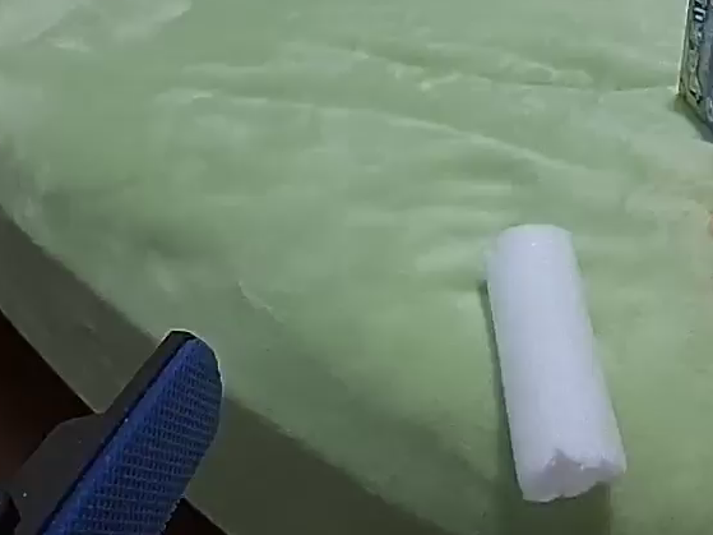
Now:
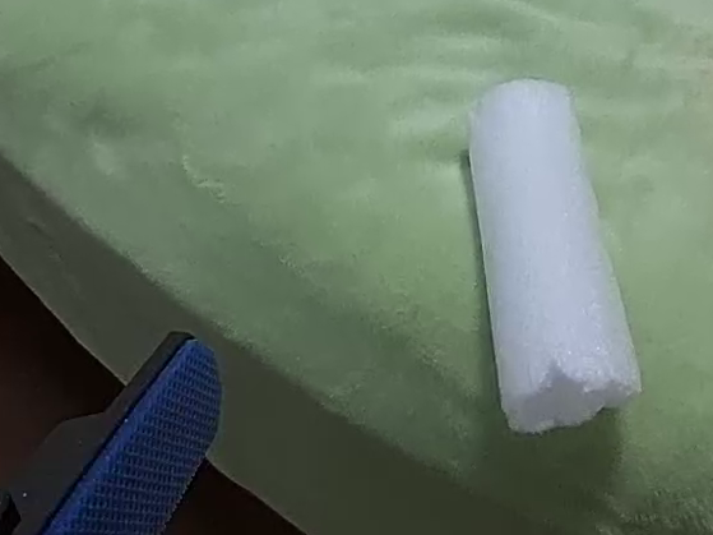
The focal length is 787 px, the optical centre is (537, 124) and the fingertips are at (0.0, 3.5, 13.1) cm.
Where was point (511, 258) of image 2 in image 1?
[523, 368]
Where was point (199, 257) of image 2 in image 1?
[253, 367]
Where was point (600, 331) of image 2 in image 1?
[595, 425]
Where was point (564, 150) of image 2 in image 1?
[566, 283]
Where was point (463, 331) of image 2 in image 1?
[485, 429]
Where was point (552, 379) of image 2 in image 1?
[557, 460]
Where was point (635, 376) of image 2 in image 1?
[623, 459]
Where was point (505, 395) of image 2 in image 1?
[520, 472]
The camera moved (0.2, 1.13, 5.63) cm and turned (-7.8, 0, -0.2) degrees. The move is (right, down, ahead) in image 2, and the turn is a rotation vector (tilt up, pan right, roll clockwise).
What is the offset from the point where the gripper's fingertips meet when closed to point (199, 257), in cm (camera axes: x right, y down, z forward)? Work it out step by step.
Same point in image 1: (253, 367)
Lens distortion: noticeable, but triangulation still works here
Without the rotation = (253, 367) rotated by (7.8, 0, 0.2) degrees = (261, 253)
Parallax in x = 261 − 199 = 62 px
Pixels from centre = 261 − 537 = -276 px
Depth = (focal length × move right − pixels from centre × move ahead) ÷ parallax = (787 × 0.2 − (-276) × 5.63) ÷ 62 = (157.4 − (-1553.88)) ÷ 62 = 1711.28 ÷ 62 = 27.6 cm
Right of the camera ≈ -12.8 cm
Down from the camera ≈ 5.0 cm
From the fingertips = (right, down, depth) − fingertips = (-12.8, 5.0, 27.6) − (0.0, 3.5, 13.1) = (-12.8, 1.5, 14.5) cm
Between the fingers? no
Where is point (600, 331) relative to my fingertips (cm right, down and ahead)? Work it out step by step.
Same point in image 1: (595, 425)
Lens distortion: too large to triangulate
Depth by eye ≈ 19.4 cm
Right of the camera = (x − centre x) × depth ÷ focal length = (600 − 537) × 19.4 ÷ 787 = 1.6 cm
Down from the camera = (y − centre y) × depth ÷ focal length = (331 − 124) × 19.4 ÷ 787 = 5.1 cm
From the fingertips = (right, down, depth) − fingertips = (1.6, 5.1, 19.4) − (0.0, 3.5, 13.1) = (1.6, 1.6, 6.3) cm
Between the fingers? no
